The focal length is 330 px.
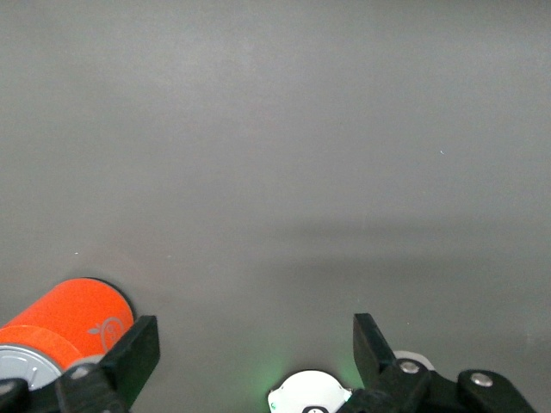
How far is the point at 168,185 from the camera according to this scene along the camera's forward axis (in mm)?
619

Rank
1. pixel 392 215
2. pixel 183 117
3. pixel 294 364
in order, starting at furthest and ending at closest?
pixel 294 364 → pixel 392 215 → pixel 183 117

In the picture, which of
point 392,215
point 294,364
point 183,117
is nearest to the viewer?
point 183,117

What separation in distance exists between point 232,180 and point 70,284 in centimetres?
37.0

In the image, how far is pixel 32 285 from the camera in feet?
2.198

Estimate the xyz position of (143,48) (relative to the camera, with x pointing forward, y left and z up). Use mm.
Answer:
(562, 229, 274)

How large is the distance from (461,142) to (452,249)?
0.674 ft

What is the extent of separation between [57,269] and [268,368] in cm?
47.8

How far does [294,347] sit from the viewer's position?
0.701 m

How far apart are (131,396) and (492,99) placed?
0.677m

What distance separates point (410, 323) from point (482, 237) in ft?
0.736

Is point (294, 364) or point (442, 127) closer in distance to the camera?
point (442, 127)

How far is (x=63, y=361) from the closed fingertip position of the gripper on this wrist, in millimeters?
485

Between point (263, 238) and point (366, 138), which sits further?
point (263, 238)

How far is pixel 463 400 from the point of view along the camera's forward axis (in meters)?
0.095

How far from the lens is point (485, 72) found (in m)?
0.566

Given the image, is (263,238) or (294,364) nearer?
(263,238)

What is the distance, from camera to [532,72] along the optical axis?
1.855 feet

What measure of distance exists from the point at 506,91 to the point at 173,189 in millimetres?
616

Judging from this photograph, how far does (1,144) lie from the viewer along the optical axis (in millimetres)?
603

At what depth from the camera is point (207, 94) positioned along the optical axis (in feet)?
1.899

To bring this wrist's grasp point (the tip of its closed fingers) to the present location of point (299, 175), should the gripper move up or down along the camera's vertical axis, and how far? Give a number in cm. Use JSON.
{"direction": "up", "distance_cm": 12.7}

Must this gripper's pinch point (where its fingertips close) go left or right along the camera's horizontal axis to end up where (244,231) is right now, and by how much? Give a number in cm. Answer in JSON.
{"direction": "left", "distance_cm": 5.3}

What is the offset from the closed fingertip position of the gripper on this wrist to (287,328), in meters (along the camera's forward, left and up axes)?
(0.526, -0.029, -0.182)

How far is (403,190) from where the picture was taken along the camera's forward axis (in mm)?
618

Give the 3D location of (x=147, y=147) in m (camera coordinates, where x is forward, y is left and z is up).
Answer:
(0.602, 0.236, 0.114)

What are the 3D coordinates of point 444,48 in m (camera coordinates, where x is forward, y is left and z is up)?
(0.557, -0.280, 0.272)
